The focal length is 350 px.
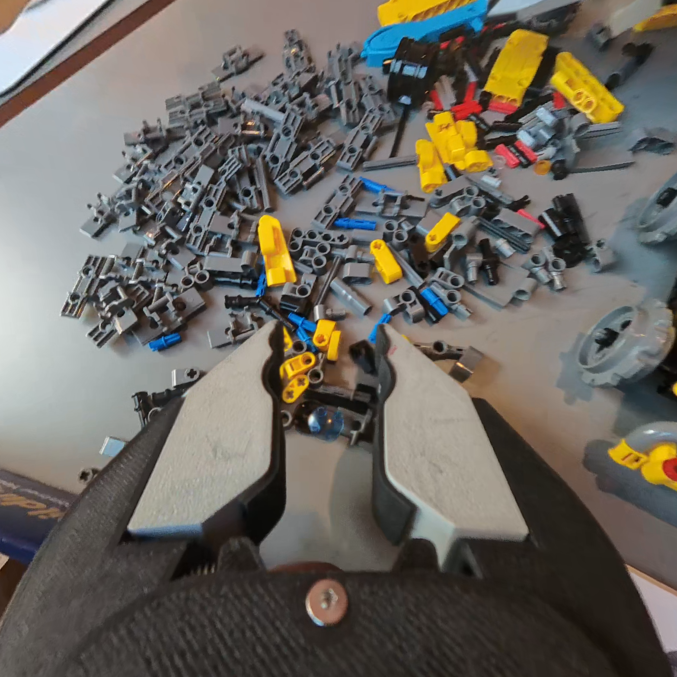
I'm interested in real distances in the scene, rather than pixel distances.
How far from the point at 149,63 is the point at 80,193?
11.5 cm

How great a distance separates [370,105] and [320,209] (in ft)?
0.26

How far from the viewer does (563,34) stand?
0.794 feet

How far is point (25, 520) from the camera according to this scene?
107 mm

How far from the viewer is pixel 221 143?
210mm

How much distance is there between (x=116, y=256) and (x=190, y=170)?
64 millimetres

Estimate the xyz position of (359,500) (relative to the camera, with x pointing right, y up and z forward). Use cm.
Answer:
(0.9, -7.2, 14.8)

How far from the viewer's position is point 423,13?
9.59 inches

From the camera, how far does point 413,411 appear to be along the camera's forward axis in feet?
0.29

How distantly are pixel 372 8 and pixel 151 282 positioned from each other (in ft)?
0.82

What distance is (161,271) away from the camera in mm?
191

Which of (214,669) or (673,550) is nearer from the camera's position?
(214,669)

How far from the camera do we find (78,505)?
0.06 m

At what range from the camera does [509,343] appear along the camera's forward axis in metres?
0.17

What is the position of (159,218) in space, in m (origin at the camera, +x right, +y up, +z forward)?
(-0.102, 0.067, 0.200)

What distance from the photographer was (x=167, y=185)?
20.2cm

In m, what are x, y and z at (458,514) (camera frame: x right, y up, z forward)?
(0.022, -0.033, 0.064)

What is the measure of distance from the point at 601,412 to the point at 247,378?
15.6cm

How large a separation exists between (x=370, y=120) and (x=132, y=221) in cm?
14.8

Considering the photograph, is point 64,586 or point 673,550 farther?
point 673,550
